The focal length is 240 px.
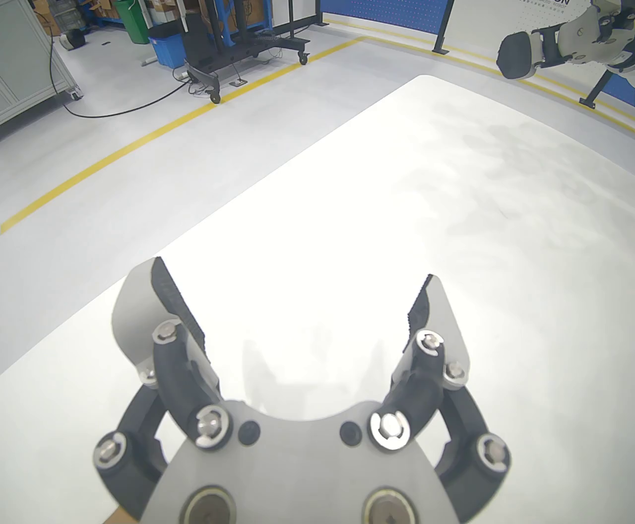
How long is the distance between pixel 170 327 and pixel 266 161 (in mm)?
1427

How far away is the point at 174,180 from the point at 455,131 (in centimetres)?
133.5

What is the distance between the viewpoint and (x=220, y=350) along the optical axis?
0.728 feet

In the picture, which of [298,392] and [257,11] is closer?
[298,392]

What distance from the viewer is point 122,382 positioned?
0.671ft

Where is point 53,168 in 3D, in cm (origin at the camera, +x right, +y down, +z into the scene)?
(-161.0, -62.8, 140.1)

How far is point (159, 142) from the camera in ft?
4.891

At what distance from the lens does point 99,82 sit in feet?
6.861

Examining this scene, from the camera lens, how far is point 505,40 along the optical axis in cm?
27.5

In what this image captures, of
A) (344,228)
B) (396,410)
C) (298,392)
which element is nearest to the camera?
(396,410)

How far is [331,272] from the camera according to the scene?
0.876ft

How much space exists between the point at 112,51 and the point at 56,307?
11.405ft

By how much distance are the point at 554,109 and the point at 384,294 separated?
2691 millimetres

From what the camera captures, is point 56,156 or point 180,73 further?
point 180,73

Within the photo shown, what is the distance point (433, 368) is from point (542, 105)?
9.140ft

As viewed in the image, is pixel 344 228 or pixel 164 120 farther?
pixel 164 120

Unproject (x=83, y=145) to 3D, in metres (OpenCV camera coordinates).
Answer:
(-1.511, -0.830, 1.522)

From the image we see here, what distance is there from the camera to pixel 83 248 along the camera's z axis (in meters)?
1.061

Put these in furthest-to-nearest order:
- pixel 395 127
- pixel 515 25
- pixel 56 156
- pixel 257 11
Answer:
1. pixel 257 11
2. pixel 515 25
3. pixel 56 156
4. pixel 395 127

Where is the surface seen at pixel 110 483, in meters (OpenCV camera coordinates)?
(-0.048, 0.054, 0.053)

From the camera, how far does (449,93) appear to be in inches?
19.50

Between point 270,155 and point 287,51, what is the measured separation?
172.7cm

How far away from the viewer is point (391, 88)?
1.797 m
